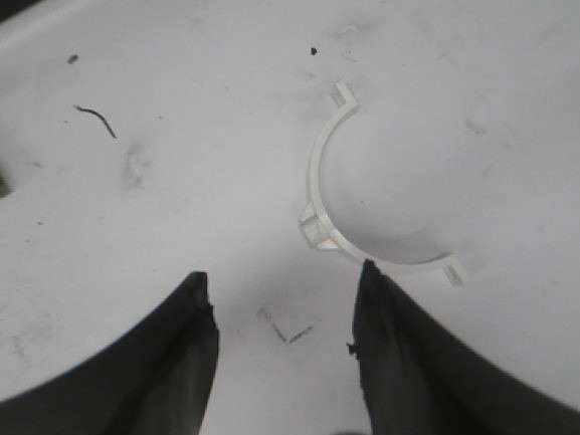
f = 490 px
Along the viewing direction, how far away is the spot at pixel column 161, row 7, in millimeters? 326mm
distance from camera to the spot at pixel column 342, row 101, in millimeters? 322mm
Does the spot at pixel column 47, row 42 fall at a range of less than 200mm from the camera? no
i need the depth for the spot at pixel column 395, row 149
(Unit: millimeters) 319mm
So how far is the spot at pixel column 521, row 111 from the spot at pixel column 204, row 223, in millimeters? 220mm
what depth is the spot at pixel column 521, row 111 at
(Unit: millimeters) 324mm
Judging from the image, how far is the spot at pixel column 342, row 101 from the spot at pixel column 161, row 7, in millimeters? 137mm
